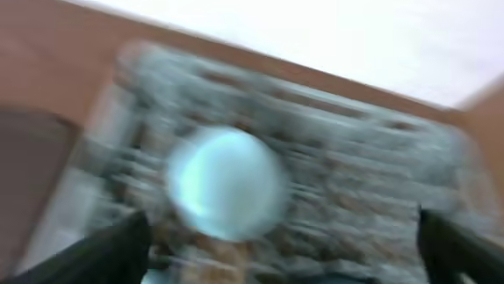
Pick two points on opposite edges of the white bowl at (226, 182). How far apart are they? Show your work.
True size ≈ 11.0 cm
Edge pixels: (209, 234), (243, 131)
Size in the image = sqrt((243 - 209)^2 + (234 - 131)^2) = 108 px
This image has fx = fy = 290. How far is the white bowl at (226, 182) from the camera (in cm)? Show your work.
Distance from the camera = focal length * true size / size in the image = 290 * 11.0 / 108 = 29.5 cm
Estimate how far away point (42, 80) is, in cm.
37.9
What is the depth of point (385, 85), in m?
0.59
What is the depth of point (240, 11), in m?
0.46
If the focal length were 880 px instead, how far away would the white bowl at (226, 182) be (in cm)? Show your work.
Distance from the camera = focal length * true size / size in the image = 880 * 11.0 / 108 = 89.6 cm
